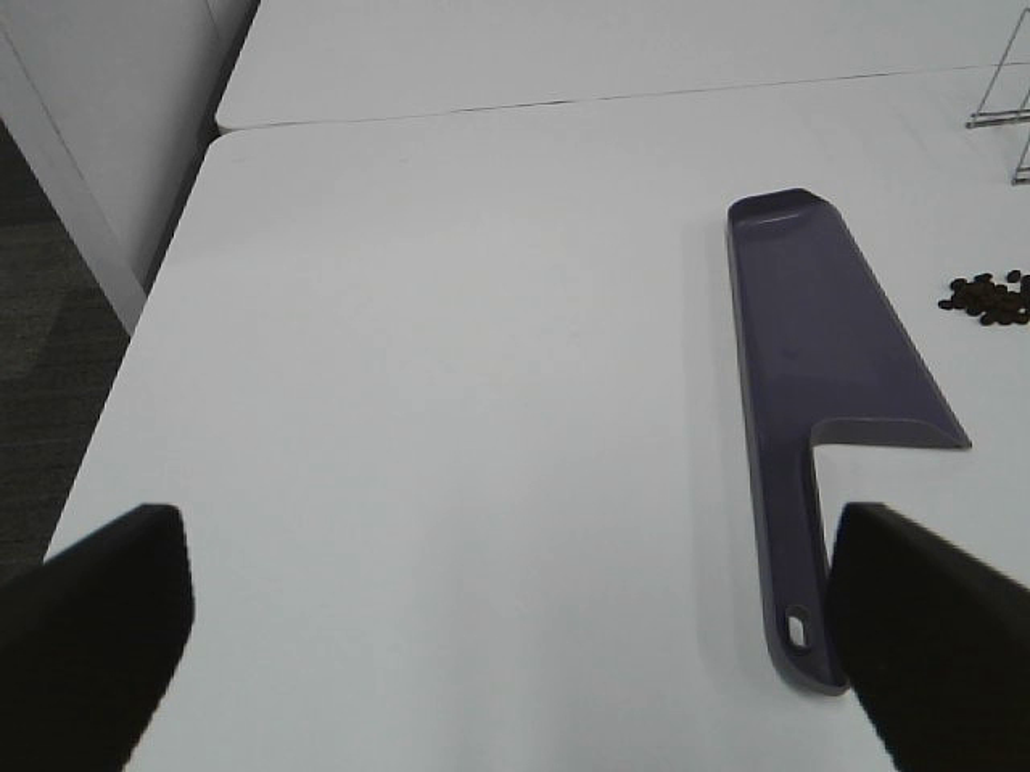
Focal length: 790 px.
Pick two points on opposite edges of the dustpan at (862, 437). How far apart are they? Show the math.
Actual span ≈ 11.8 cm
Edges: (746, 449), (963, 428)
Span in the image = √((963 − 746)² + (449 − 428)²) = 218 px
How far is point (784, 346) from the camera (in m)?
0.474
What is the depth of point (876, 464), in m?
0.424
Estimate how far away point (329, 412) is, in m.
0.469
